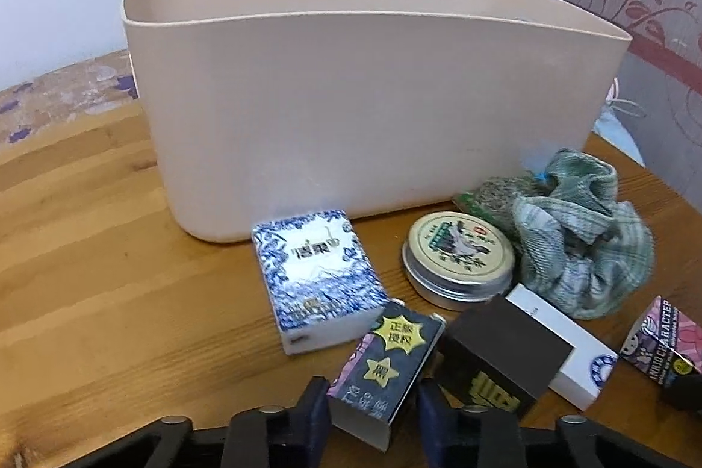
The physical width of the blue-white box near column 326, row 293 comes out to 0.046 m.
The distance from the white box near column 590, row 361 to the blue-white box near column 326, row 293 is 0.119 m.
